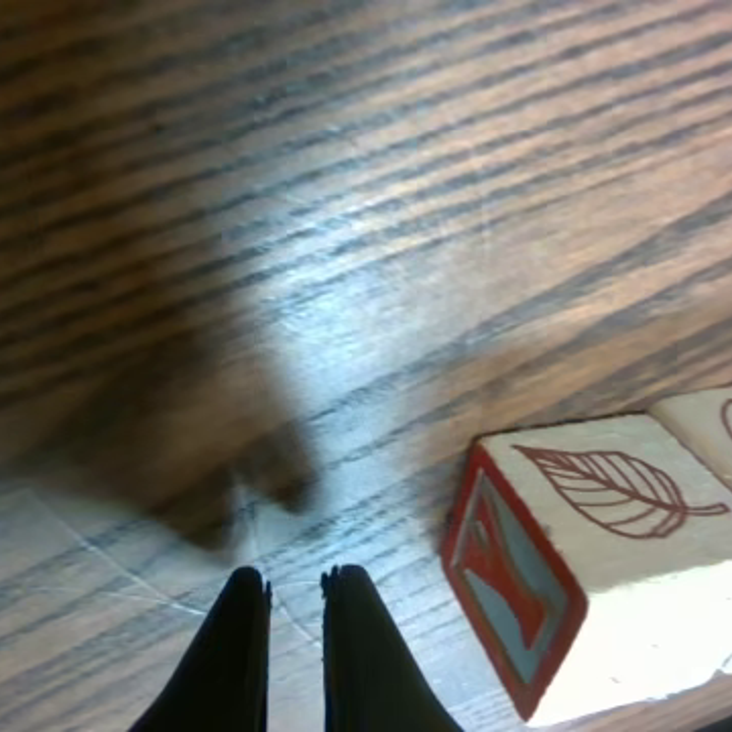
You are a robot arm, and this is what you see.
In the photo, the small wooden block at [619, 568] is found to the right of the gripper.
